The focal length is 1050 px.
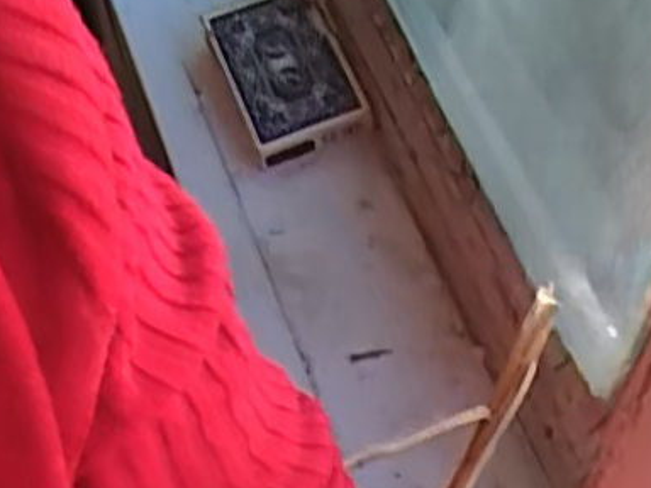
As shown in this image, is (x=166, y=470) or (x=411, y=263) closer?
(x=166, y=470)

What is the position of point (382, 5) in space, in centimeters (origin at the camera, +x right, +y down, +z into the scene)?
(2.4, -10.2, 45.2)

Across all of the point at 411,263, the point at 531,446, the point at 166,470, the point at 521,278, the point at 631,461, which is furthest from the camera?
the point at 411,263

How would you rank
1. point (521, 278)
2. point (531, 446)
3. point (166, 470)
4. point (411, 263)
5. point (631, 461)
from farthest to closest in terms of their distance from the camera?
point (411, 263) > point (531, 446) > point (521, 278) > point (166, 470) > point (631, 461)

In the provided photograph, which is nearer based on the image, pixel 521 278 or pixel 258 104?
pixel 521 278

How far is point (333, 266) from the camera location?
485 mm

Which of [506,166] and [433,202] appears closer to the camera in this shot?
[506,166]

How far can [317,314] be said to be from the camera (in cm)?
47.2

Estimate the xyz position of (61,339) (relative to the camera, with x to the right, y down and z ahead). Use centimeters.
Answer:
(-5.3, 1.9, 21.0)

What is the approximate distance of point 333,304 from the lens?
18.63 inches

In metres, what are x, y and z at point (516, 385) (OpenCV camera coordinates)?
(0.066, 0.049, 0.369)

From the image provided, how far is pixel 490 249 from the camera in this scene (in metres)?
0.413

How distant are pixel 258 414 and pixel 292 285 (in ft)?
0.641

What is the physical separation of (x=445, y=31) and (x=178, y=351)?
0.851ft

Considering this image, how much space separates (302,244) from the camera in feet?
1.624

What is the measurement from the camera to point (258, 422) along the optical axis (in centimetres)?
28.7

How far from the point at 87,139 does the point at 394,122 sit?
0.294 metres

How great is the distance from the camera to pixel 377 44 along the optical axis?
47.2 cm

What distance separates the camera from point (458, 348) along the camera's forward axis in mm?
462

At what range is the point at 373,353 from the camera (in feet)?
1.519

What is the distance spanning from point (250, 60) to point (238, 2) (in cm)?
4.0

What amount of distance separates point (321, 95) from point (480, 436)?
199mm

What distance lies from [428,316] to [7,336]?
29.1 centimetres
